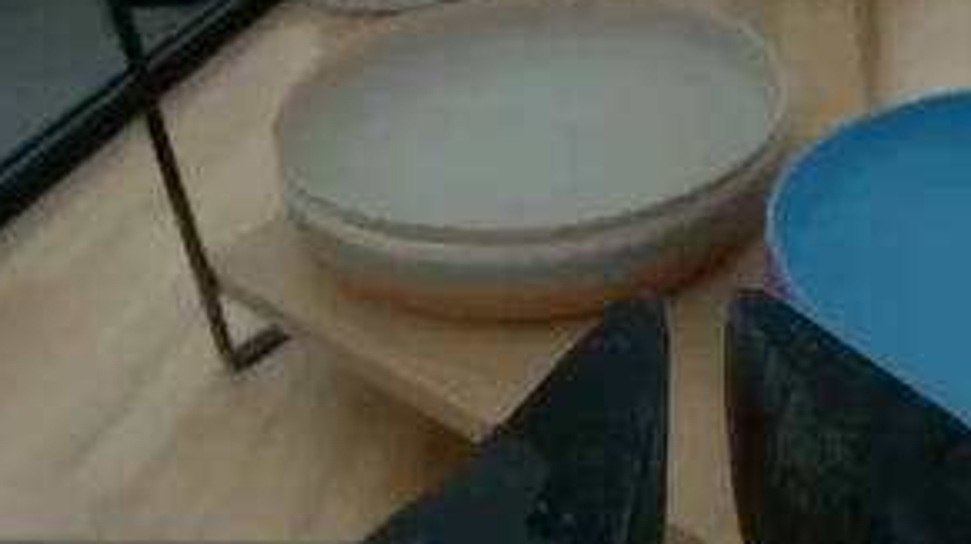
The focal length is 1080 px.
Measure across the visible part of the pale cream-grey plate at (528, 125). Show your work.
Physical size ~ 17.0 cm
Edge pixels: (278, 182), (786, 132)
Apparent size = sqrt((786 - 278)**2 + (182 - 132)**2) = 510 px
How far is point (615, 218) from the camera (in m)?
0.33
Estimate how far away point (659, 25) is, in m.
0.47
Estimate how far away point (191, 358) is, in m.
0.42
